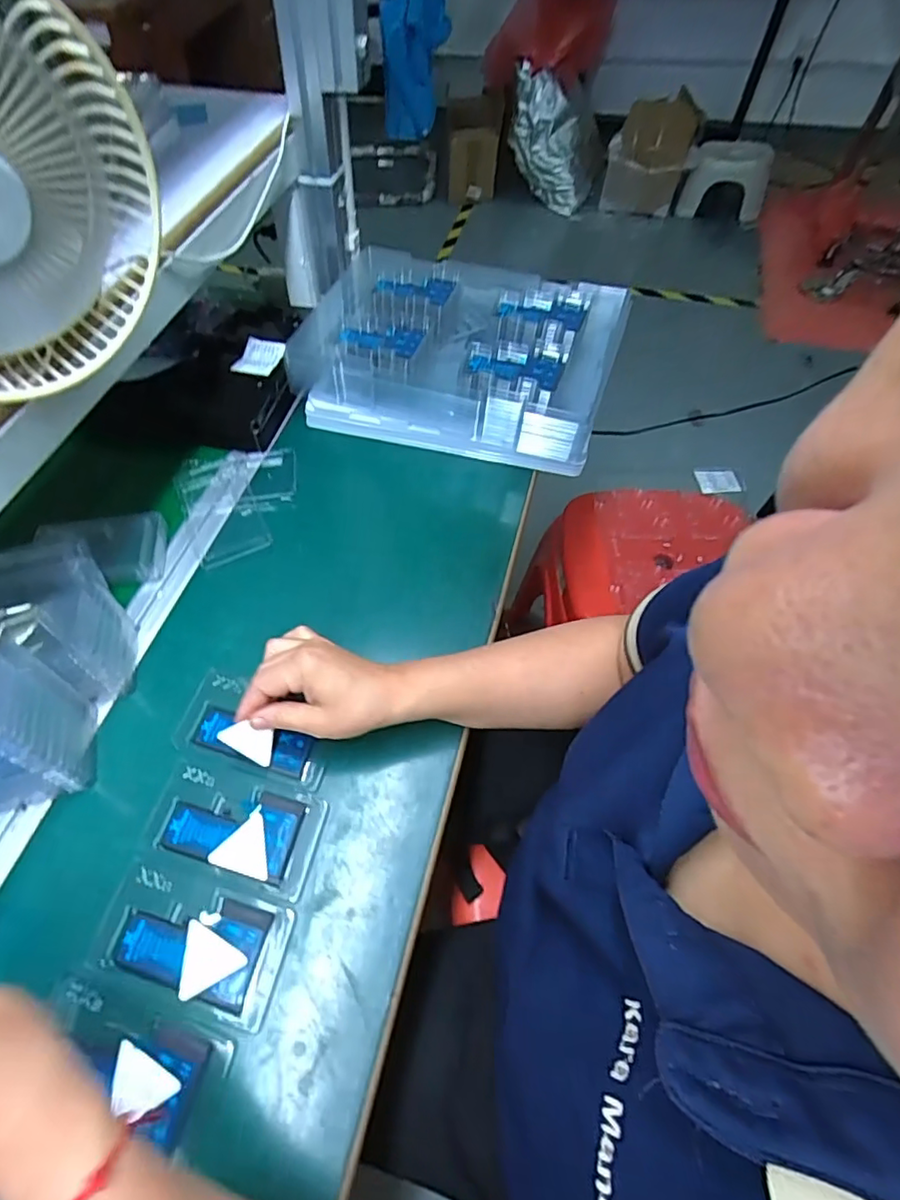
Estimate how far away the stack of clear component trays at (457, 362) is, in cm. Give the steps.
Edges: (286, 345), (603, 397)
Real size ≈ 38.5 cm
Size in pixels = sqrt((603 - 286)^2 + (397 - 345)^2) = 321 px
Focal length ≈ 580 px
Depth = focal length * real size / size in pixels = 580 * 38.5 / 321 = 69.6 cm
